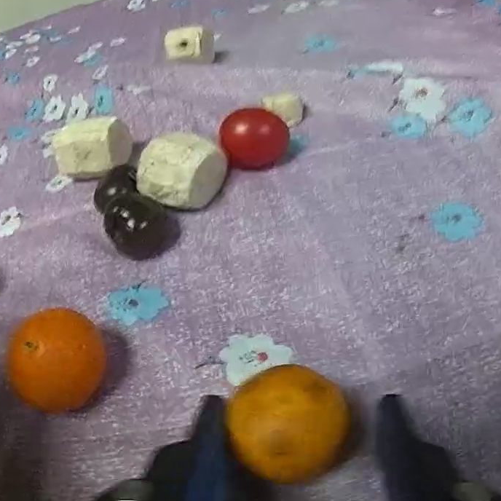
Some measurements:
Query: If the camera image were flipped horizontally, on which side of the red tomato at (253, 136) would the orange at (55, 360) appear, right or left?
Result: Right.
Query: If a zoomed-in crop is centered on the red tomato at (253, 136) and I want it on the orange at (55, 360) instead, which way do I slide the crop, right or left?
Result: Left.
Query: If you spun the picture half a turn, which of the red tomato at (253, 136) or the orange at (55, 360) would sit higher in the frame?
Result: The orange.
